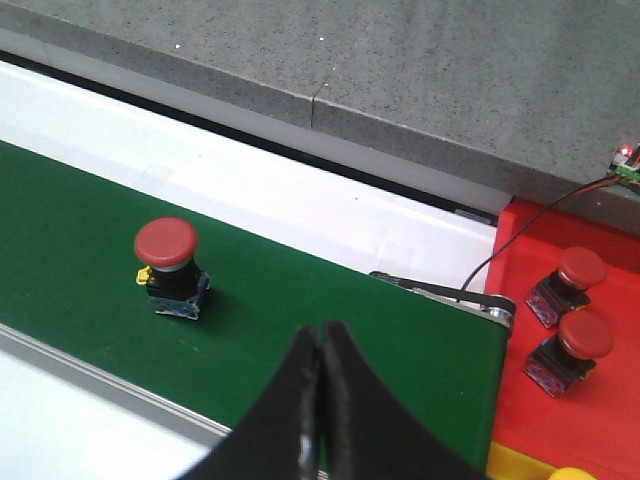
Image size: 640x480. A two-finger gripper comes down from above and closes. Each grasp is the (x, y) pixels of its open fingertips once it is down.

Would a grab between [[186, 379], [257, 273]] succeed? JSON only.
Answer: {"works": false, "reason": "misses"}

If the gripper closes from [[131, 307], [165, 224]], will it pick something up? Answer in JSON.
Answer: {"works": true}

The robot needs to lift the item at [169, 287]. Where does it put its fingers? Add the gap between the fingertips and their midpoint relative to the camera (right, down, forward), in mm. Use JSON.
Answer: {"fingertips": [[125, 277], [217, 252]], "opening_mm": 59, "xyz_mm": [-94, 24, 323]}

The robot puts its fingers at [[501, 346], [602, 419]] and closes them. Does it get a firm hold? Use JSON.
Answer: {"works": false, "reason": "misses"}

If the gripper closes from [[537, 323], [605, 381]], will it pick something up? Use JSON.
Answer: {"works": true}

